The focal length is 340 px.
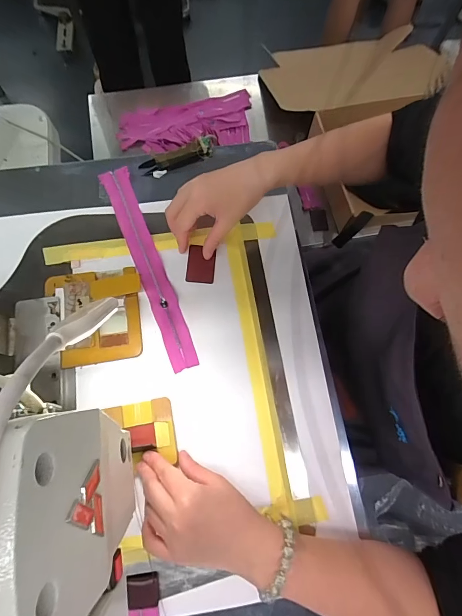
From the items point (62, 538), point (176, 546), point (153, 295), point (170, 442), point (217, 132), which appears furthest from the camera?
point (217, 132)

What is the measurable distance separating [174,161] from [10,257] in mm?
250

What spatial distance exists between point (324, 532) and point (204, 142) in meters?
0.499

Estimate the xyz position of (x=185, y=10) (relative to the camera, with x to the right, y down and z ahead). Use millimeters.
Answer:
(-223, -1471, 1699)

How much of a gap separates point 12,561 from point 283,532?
9.79 inches

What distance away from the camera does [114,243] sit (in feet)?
1.461

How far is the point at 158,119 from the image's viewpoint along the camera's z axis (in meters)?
0.820

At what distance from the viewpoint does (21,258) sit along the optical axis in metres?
0.437

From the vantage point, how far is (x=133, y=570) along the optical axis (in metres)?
0.341

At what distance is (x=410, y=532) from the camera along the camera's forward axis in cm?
51.7

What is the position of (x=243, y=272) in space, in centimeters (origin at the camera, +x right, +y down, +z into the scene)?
(1.6, -4.3, 42.6)

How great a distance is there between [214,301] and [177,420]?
14.3 cm

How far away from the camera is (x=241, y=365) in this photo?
1.329ft

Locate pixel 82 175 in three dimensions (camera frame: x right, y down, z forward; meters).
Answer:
(-0.207, -0.185, 0.479)

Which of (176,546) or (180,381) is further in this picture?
(180,381)

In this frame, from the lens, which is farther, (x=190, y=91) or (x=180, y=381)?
(x=190, y=91)

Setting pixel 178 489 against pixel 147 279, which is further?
pixel 147 279

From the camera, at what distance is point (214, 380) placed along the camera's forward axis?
39.9 centimetres

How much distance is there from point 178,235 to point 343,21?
55.22 inches

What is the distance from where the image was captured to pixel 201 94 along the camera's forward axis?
0.873 metres

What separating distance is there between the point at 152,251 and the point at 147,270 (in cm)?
2.8

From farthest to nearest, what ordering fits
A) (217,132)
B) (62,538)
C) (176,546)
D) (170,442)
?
(217,132)
(170,442)
(176,546)
(62,538)

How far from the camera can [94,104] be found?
2.748 ft
